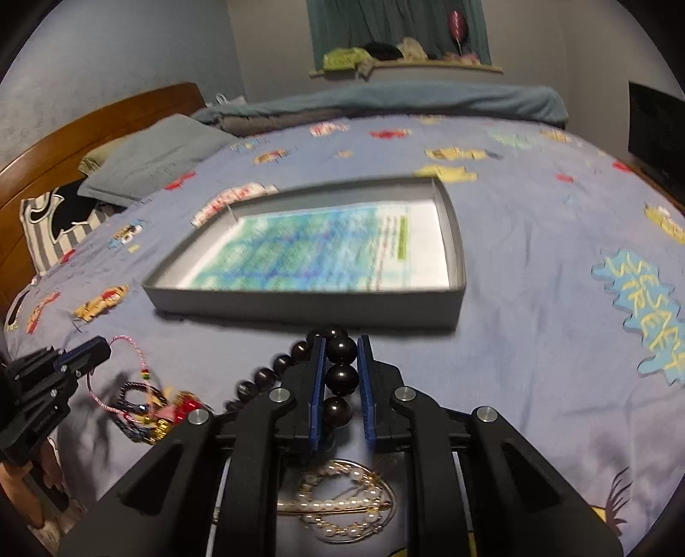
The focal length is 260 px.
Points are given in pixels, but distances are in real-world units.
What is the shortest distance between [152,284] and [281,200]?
0.196 meters

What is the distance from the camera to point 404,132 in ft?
2.131

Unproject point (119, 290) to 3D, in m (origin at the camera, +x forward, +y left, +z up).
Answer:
(0.297, 0.333, -0.015)

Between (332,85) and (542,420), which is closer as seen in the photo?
(542,420)

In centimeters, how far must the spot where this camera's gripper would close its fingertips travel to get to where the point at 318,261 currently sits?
13.2

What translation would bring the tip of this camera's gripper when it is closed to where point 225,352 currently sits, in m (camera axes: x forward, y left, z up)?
(0.051, 0.086, -0.017)

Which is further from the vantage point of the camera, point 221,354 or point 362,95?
point 362,95

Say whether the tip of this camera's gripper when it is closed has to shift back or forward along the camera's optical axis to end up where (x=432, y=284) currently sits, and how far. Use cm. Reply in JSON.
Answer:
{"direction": "forward", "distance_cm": 6.1}

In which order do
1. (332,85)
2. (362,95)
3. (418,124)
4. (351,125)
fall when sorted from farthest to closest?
1. (332,85)
2. (362,95)
3. (351,125)
4. (418,124)

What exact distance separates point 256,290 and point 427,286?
0.404 ft

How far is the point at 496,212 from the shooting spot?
249 millimetres

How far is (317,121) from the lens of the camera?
1003mm

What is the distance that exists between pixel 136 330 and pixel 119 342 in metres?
0.028

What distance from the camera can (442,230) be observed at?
0.237 m

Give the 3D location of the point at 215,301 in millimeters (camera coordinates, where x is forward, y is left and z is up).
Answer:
(191, 97, -17)

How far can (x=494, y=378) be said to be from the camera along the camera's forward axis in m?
0.119

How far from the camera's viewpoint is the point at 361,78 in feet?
5.640

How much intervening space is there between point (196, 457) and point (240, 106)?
1483 millimetres

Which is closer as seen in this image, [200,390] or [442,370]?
[442,370]

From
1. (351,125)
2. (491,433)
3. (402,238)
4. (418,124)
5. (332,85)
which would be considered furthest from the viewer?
(332,85)

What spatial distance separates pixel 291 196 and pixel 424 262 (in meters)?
0.203

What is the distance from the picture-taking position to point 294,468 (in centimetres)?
10.6

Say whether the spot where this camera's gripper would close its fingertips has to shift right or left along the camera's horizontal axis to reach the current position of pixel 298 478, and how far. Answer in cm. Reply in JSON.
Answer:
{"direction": "left", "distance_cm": 2.1}

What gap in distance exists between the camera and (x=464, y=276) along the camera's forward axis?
0.139m

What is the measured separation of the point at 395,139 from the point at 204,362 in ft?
2.101

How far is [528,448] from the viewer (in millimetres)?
43

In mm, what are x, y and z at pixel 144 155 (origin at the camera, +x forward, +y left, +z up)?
(723, 749, 483)
